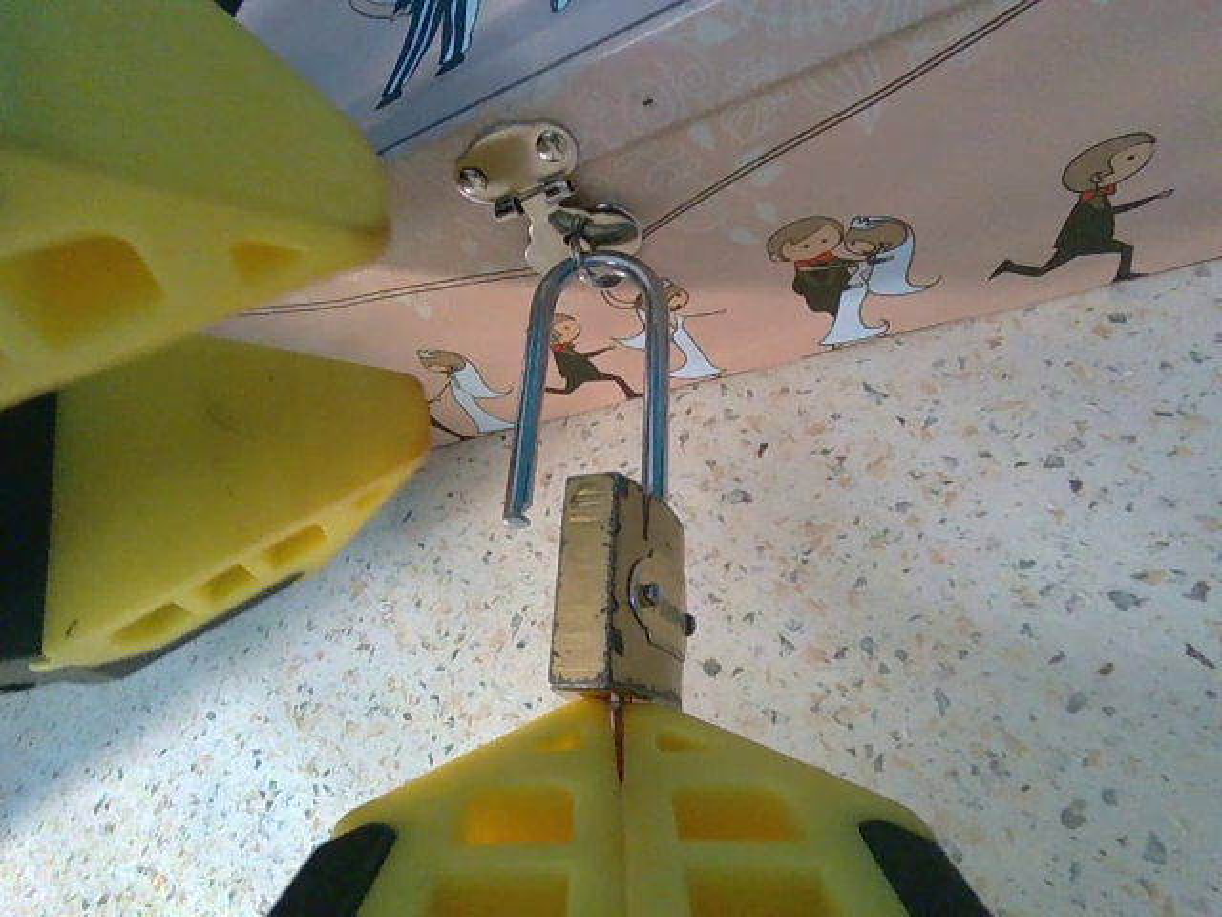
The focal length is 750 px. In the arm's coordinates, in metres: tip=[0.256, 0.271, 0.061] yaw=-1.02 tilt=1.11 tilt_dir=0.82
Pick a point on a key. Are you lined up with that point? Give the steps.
Key: at (619, 719)
Spot straight below the gripper: (763, 803)
Gap right in the image ≈ 0.004 m
Gap up in the image ≈ 0.000 m
Image right, in the arm's axes = (cos(yaw), sin(yaw)) = (cos(-1.02), sin(-1.02)) = (0.523, -0.852)
Image up, in the arm's axes = (-sin(yaw), cos(yaw)) = (0.852, 0.523)
Move = gap right × image right + gap up × image up = 0.004 × (0.523, -0.852) + 0.000 × (0.852, 0.523) = (0.002, -0.003) m
Target = tip + move = (0.256, 0.271) + (0.002, -0.003) = (0.258, 0.268) m
Length of the move = √(0.002² + (-0.003)²) = 0.004 m
Lined up (within 0.02 m)? 0.004 < 0.02, so yes
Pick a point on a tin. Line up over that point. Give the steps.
Tin: at (915, 132)
Spot straight below the gripper: (763, 803)
Gap right in the image ≈ 0.054 m
Gap up in the image ≈ 0.084 m
Image right, in the arm's axes = (cos(yaw), sin(yaw)) = (cos(-1.02), sin(-1.02)) = (0.523, -0.852)
Image up, in the arm's axes = (-sin(yaw), cos(yaw)) = (0.852, 0.523)
Move = gap right × image right + gap up × image up = 0.054 × (0.523, -0.852) + 0.084 × (0.852, 0.523) = (0.100, -0.002) m
Target = tip + move = (0.256, 0.271) + (0.100, -0.002) = (0.356, 0.269) m
Length of the move = √(0.100² + (-0.002)²) = 0.100 m
Lined up before moving (within 0.02 m)? 0.100 ≥ 0.02, so no
